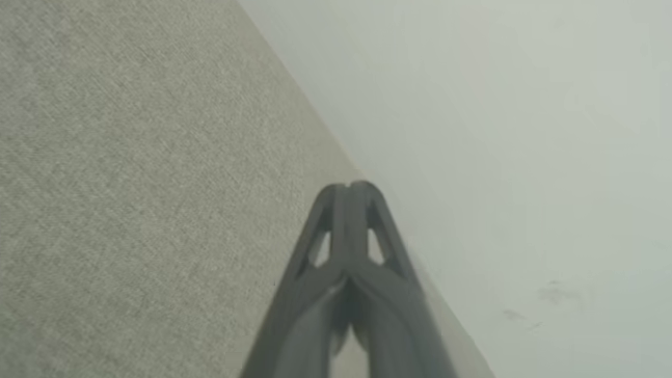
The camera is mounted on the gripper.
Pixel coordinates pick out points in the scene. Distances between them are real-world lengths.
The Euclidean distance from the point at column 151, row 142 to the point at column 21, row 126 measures 2.3 inches.
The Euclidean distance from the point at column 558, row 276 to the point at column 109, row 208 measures 31.4 inches.
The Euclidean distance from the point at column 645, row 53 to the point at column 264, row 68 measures 19.2 inches.
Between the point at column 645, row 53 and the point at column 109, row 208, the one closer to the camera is the point at column 109, row 208.
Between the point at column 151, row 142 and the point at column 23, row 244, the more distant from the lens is the point at column 151, row 142.
